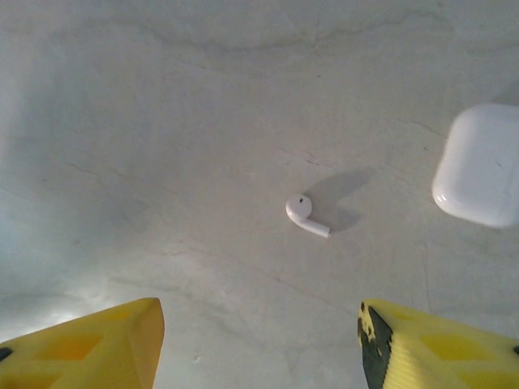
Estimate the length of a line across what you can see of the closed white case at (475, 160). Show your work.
True size ≈ 5.9 cm
Edges: (475, 106), (475, 222)
Size in pixels = 222 - 106 = 116 px
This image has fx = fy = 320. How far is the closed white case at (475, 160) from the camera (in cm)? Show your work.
Depth = focal length * true size / size in pixels = 320 * 5.9 / 116 = 16.3 cm
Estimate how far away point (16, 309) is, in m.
0.293
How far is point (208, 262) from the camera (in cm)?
22.8
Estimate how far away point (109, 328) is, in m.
0.071
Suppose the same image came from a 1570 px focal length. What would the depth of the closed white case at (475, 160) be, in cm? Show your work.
Depth = focal length * true size / size in pixels = 1570 * 5.9 / 116 = 79.9 cm
